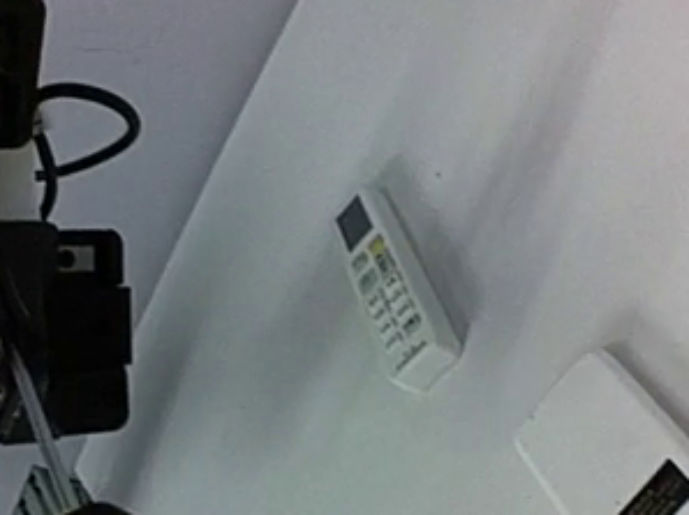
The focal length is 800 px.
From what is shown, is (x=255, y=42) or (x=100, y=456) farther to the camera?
(x=255, y=42)

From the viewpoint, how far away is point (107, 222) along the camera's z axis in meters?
0.722

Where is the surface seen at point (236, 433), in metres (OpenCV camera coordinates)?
(-0.071, 0.116, 0.515)

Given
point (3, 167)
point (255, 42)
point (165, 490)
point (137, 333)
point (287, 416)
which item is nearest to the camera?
point (3, 167)

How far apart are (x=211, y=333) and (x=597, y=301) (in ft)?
1.141

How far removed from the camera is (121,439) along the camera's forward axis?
0.658 metres

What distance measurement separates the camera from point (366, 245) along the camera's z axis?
1.477 ft

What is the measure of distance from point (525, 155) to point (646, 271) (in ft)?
0.366

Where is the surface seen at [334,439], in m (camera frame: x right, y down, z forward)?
(-0.005, 0.100, 0.430)

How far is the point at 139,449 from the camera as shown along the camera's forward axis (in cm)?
62.5

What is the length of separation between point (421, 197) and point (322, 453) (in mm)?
158

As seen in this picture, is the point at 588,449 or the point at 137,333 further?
the point at 137,333

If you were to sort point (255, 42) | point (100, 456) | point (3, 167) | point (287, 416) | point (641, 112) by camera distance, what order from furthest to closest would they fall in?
point (255, 42), point (100, 456), point (287, 416), point (641, 112), point (3, 167)

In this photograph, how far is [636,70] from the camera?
0.368 meters

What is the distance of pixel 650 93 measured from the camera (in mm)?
355

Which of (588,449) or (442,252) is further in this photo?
(442,252)

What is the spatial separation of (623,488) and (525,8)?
308 mm

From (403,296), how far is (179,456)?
10.02 inches

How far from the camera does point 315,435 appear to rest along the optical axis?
0.444m

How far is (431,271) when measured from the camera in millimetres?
429

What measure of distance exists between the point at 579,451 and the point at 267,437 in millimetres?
246

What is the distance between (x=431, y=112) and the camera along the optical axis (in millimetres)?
494

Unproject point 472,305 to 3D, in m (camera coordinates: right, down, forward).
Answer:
(0.064, 0.024, 0.391)
